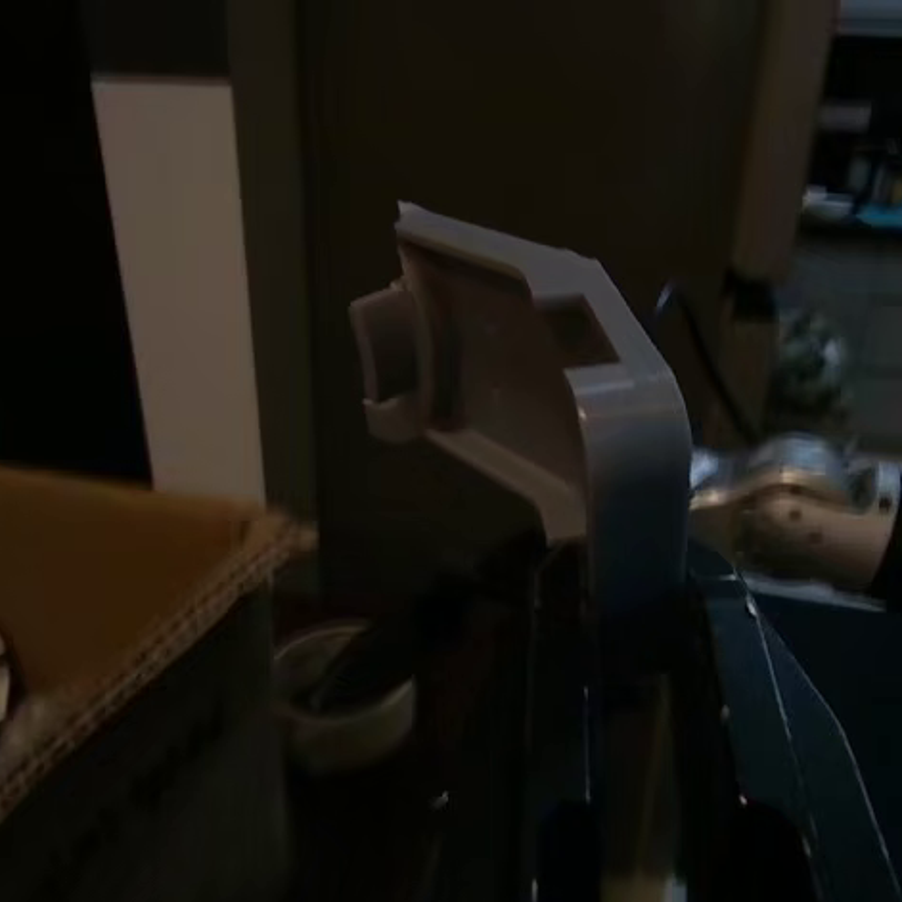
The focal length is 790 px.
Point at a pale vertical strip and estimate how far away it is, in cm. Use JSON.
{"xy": [165, 133], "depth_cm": 77.5}
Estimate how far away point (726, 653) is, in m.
0.08
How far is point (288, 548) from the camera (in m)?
0.26
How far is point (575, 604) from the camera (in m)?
0.09
